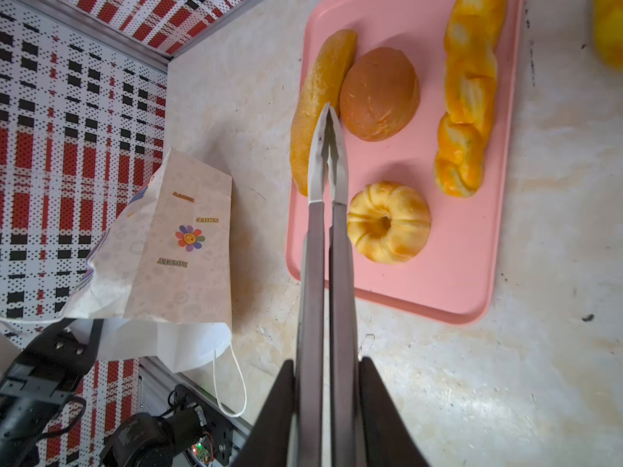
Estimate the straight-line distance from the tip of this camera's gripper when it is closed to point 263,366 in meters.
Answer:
0.39

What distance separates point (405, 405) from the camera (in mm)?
298

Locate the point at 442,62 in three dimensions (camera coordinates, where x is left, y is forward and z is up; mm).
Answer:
(-144, 277, 175)

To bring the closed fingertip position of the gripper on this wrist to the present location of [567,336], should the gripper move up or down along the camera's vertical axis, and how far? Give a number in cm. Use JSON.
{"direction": "down", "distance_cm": 3.4}

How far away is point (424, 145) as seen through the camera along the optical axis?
288mm

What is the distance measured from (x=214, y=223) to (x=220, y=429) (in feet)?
1.18

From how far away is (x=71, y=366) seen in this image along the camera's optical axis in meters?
0.33

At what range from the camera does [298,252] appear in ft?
1.30

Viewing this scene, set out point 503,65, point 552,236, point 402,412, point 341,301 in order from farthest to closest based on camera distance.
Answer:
1. point 402,412
2. point 503,65
3. point 552,236
4. point 341,301

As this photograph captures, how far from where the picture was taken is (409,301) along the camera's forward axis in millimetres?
297

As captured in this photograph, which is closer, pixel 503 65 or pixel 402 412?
pixel 503 65

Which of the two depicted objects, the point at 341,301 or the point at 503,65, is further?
the point at 503,65

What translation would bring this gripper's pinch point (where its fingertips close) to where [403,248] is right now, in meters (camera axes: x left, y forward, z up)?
(-0.089, 0.166, 0.035)

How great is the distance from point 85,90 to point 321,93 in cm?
64.1

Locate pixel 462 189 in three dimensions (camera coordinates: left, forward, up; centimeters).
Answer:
(-14.3, 24.1, 3.9)

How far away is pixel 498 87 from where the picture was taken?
0.24 m

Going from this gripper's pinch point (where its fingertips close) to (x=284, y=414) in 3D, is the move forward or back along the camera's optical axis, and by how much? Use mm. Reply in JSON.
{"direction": "back", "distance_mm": 26}

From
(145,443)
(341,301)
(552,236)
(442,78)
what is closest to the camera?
(341,301)

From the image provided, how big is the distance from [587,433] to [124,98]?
980mm

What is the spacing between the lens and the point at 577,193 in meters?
0.21

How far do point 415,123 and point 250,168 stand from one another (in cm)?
29.4

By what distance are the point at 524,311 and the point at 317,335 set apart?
0.24 m

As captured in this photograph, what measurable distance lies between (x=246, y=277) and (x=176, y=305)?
0.15 metres

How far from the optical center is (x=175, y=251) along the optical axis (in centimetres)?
36.5

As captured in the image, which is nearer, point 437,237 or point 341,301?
point 341,301

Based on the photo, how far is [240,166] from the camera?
0.50 metres

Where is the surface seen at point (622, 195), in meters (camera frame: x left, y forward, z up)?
(-0.247, 0.194, 0.028)
